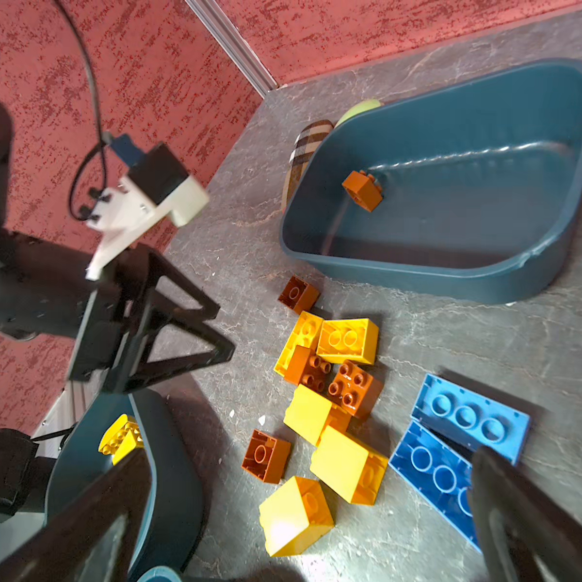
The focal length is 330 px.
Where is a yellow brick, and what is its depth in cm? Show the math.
Location: (296, 518)
Edge pixels: (263, 528), (326, 504)
Span in the image = √((326 - 263)² + (528 - 504)²) = 67 px
True span ≈ 4.9 cm
Depth = focal length × true span / span in the image = 330 × 4.9 / 67 = 24.1 cm
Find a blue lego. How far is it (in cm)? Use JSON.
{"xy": [457, 413], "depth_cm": 21.1}
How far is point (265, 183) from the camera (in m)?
0.56
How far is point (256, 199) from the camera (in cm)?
55.4
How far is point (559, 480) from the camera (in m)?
0.18
